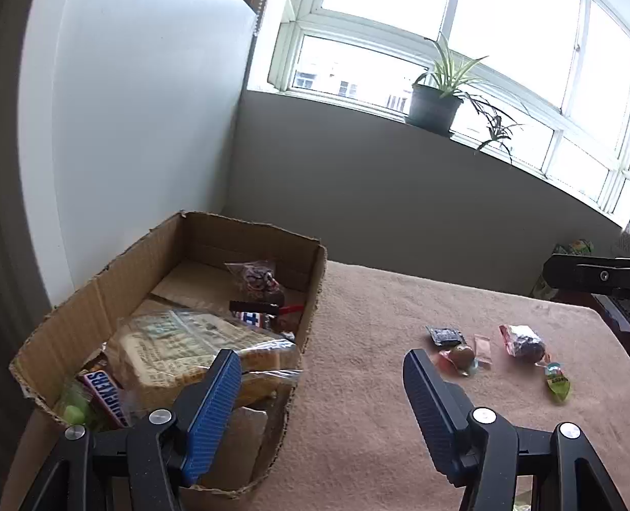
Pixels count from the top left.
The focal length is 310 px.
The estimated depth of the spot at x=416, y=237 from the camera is 87.7 cm.
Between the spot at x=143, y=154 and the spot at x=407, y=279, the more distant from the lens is the spot at x=407, y=279.
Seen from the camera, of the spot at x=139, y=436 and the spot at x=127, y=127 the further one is the spot at x=127, y=127.
